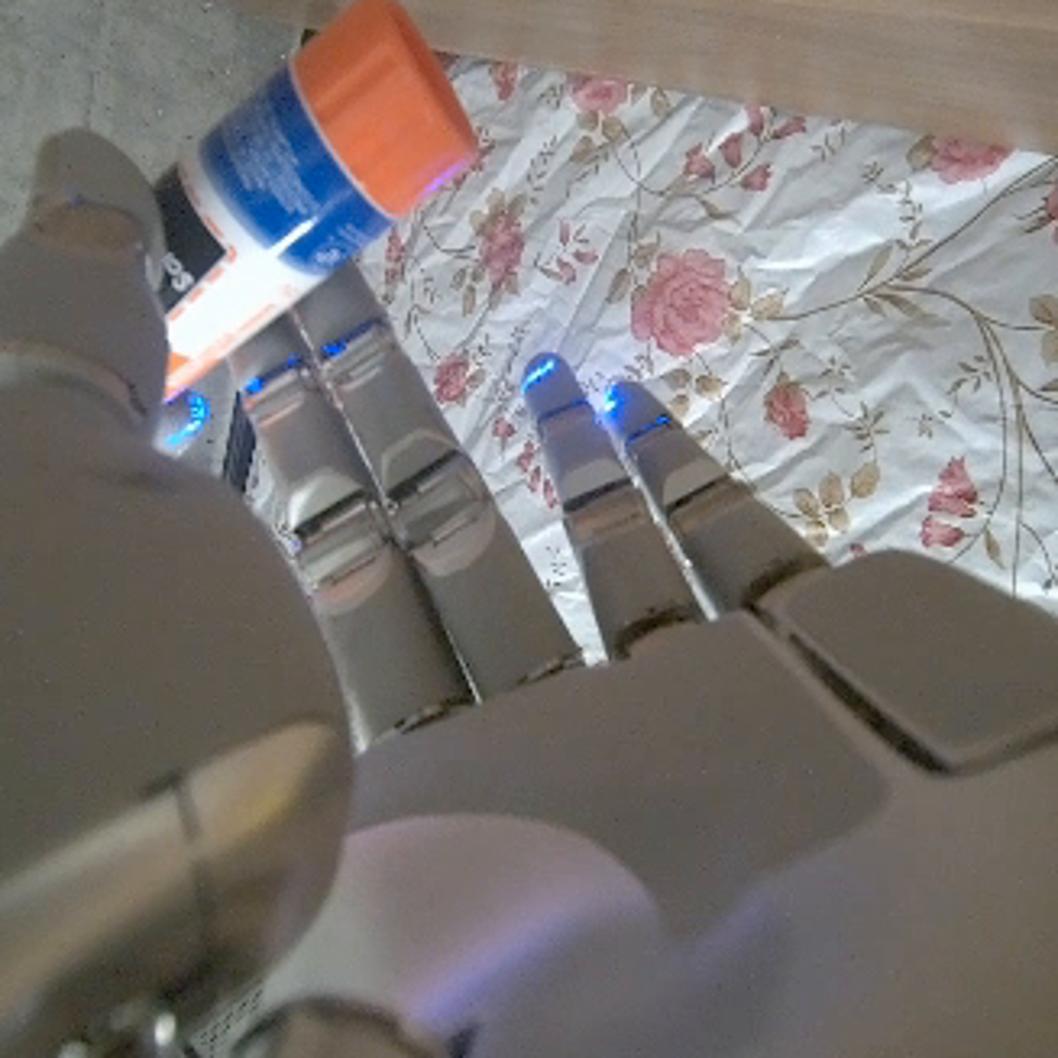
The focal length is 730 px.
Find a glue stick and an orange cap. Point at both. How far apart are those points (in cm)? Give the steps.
Glue stick: at (328, 153), depth ≈ 10.2 cm
Orange cap: at (370, 82), depth ≈ 9.8 cm
Offset across the image ≈ 1.0 cm
Depth offset = 10.2 - 9.8 = 0.4 cm
Distance = √(offset across the image² + depth offset²) = √(1.0² + 0.4²) = 1.1 cm
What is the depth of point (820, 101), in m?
0.486
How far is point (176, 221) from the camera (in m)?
0.109
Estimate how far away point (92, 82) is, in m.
0.717
